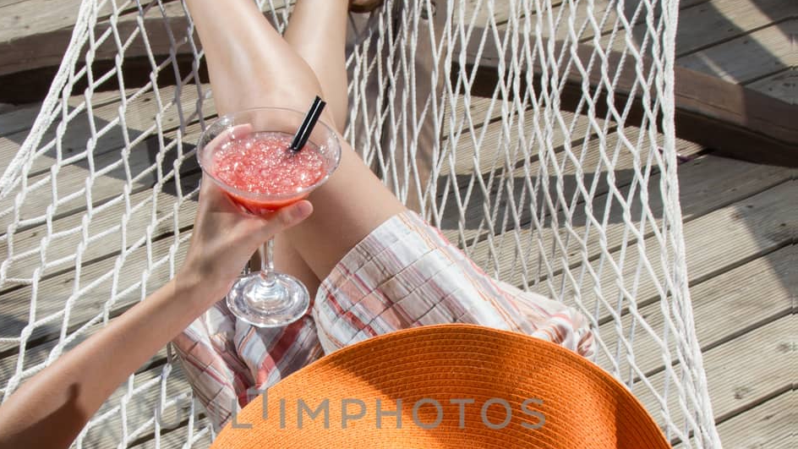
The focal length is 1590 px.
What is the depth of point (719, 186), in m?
2.097
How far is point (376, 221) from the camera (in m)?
1.387
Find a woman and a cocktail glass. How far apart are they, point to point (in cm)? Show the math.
Woman: pixel (324, 243), depth ~ 140.8 cm
Cocktail glass: pixel (264, 193), depth ~ 132.5 cm
Gap in the image plane ~ 5.9 cm
Depth gap = 140.8 - 132.5 = 8.3 cm
Distance = sqrt(gap in the image plane**2 + depth gap**2) = sqrt(5.9**2 + 8.3**2) = 10.2 cm
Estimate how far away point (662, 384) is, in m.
1.844
